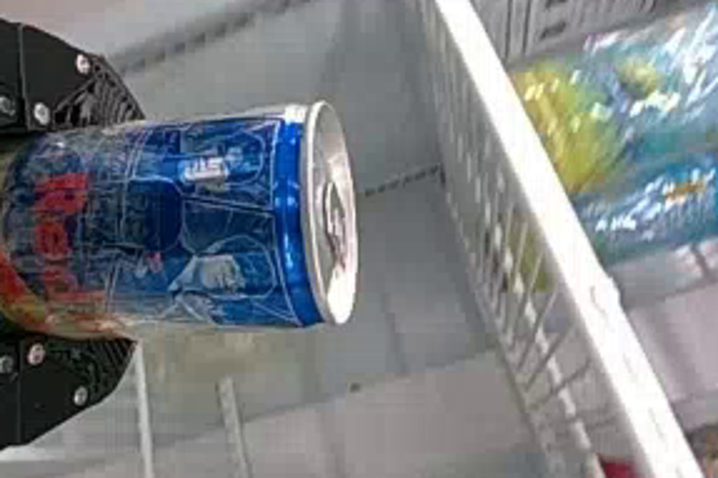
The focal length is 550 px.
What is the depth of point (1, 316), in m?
0.131
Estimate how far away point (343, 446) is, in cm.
51.7
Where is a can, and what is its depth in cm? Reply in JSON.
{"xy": [118, 226], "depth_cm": 11.9}
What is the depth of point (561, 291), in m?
0.191
